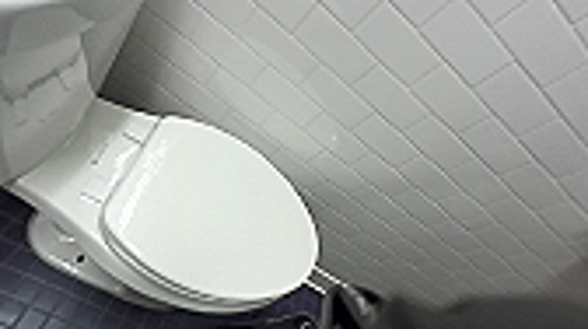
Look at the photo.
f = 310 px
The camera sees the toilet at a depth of 55.7 cm.
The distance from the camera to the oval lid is 60.2 cm.
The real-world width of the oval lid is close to 40.8 cm.
